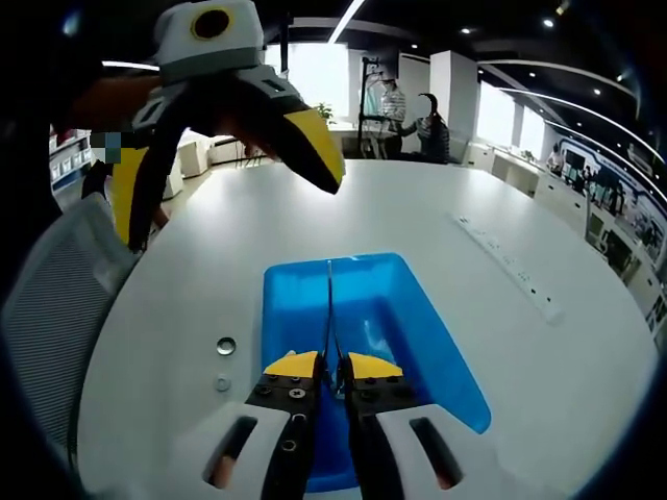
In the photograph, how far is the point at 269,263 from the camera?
0.269m

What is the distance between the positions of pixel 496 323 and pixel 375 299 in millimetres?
144

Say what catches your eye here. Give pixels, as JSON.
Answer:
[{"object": "tweezers", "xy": [330, 302]}]

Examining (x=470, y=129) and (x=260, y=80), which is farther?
(x=470, y=129)

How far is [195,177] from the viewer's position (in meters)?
3.323

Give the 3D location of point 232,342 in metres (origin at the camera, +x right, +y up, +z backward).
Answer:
(-0.093, -0.080, -0.175)

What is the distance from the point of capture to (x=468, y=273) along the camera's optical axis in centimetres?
25.5

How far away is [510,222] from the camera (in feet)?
1.286

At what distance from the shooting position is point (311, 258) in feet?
0.908

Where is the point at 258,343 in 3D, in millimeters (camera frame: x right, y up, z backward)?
(-68, -79, -177)

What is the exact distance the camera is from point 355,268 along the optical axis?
0.196 m

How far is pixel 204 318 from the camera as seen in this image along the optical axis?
0.634 ft

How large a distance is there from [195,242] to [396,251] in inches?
12.20

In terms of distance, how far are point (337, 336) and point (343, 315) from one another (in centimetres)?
2.5

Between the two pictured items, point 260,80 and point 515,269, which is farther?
point 515,269

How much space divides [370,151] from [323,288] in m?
2.358

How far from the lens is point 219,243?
11.94 inches

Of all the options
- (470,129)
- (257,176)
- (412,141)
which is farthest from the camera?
(470,129)
